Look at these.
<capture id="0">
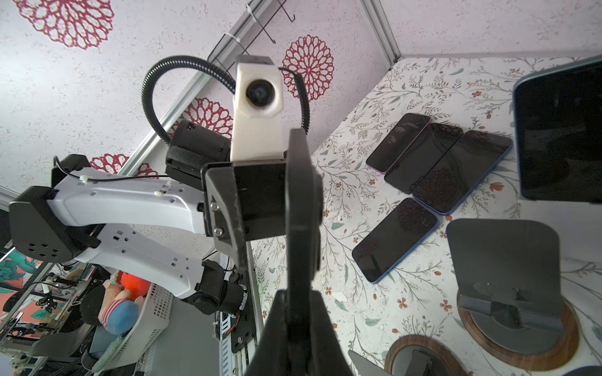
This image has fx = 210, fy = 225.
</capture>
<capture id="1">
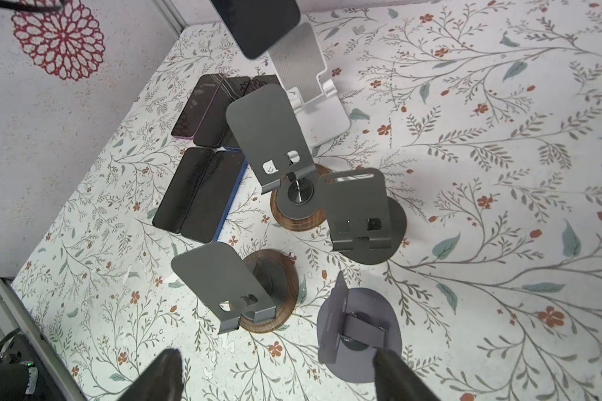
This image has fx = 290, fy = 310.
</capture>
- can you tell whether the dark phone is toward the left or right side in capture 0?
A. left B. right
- B.
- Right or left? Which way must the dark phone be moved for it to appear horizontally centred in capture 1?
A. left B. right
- B.
